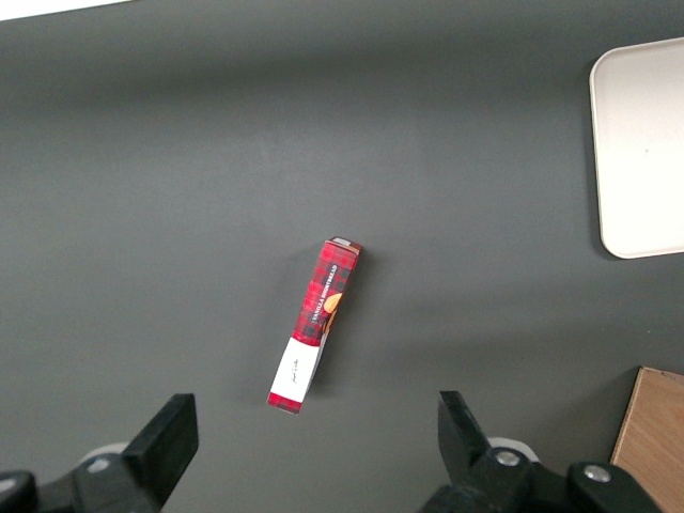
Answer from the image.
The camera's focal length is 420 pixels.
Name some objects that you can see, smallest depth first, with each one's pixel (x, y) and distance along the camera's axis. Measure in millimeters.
1. red plaid box: [338, 258], 483 mm
2. brown wooden box: [650, 442], 524 mm
3. white tray: [637, 92], 527 mm

